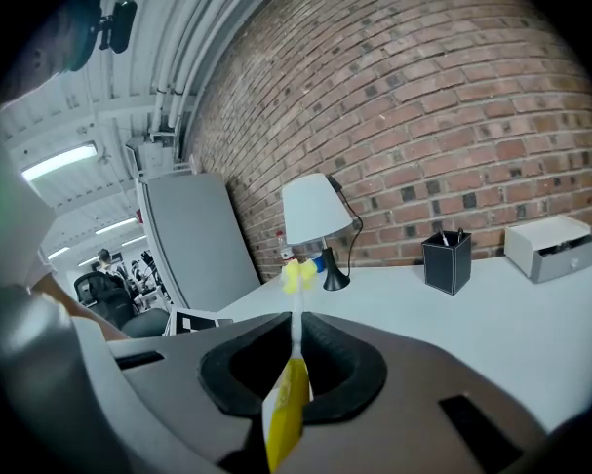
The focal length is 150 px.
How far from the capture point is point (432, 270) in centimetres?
26.6

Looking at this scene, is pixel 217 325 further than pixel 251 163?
No

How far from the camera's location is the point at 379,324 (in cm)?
25.6

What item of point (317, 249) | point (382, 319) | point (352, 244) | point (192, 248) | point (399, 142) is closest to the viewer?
point (382, 319)

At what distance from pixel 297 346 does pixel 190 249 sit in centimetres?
89.1

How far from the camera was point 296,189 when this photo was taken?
1.298 ft

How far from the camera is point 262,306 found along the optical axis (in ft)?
1.658

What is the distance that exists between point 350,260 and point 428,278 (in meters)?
0.315

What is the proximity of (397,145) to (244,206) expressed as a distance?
92.0cm

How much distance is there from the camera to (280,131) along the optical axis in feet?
1.968

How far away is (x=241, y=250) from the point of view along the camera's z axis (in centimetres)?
97.8

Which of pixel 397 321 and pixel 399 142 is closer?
pixel 397 321

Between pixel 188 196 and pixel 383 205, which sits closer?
pixel 383 205

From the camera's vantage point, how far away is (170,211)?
2.245 feet

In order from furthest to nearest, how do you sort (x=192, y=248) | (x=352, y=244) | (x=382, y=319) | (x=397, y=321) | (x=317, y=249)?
1. (x=192, y=248)
2. (x=317, y=249)
3. (x=352, y=244)
4. (x=382, y=319)
5. (x=397, y=321)

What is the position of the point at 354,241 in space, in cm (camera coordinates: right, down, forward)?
(22.5, 1.6, 54.5)

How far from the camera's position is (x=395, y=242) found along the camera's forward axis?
44.3 centimetres

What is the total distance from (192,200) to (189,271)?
425 mm

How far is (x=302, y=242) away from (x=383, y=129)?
0.428m

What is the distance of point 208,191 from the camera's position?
86.2 centimetres

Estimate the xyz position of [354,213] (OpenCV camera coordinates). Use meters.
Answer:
(0.195, -0.080, 0.471)

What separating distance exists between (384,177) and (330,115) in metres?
0.298

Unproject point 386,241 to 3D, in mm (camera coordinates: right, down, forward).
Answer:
(314, 14, 463)
